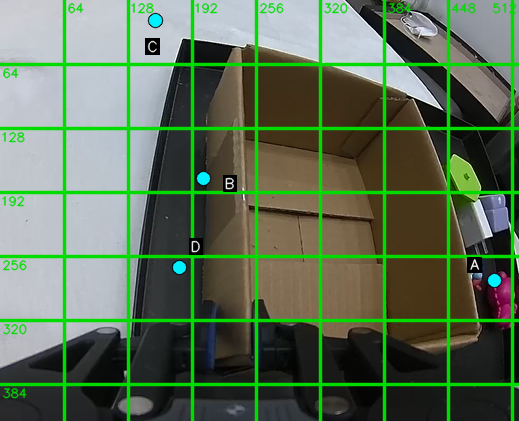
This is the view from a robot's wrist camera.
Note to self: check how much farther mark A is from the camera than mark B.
In this image, mark A is behind mark B by roughly 4.3 cm.

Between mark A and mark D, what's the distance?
The segment joining mark A and mark D has a length of 34.1 cm.

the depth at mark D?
Mark D is at a depth of 22.8 cm.

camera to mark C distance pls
The estimated depth of mark C from the camera is 36.5 cm.

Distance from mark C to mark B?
Mark B and mark C are 25.5 cm apart.

